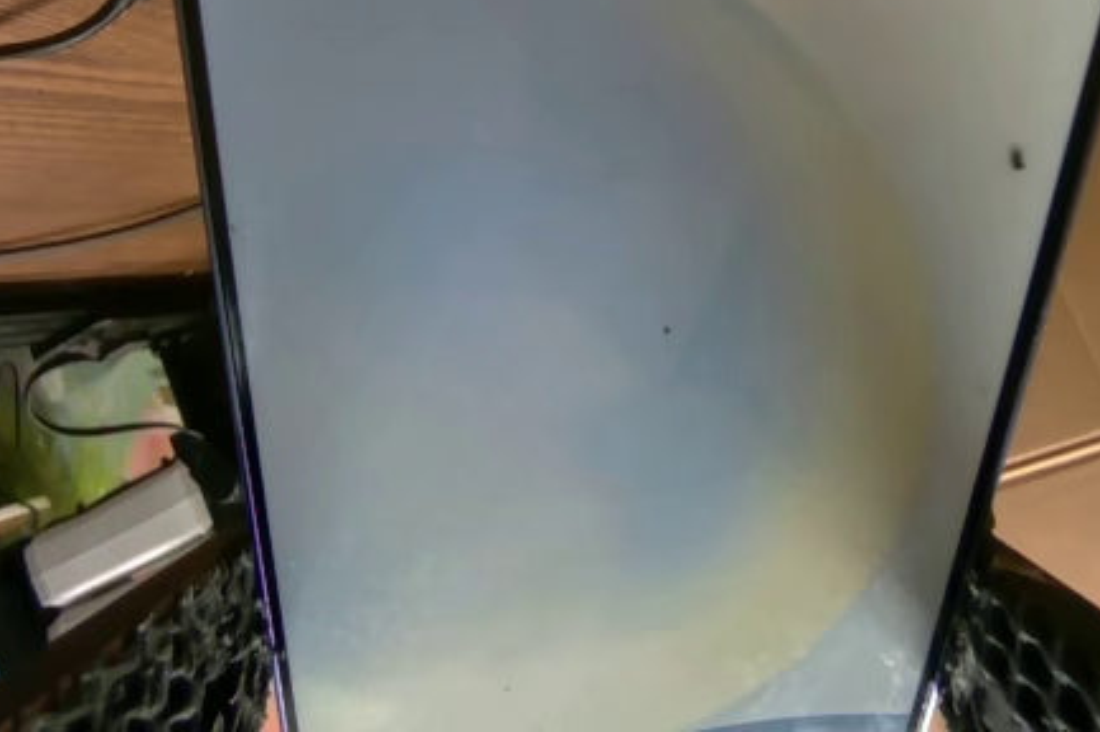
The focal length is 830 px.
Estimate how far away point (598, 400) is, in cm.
8.3
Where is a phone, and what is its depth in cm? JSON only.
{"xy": [646, 74], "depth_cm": 7.1}
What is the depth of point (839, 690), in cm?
9.6
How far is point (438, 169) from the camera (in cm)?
7.4
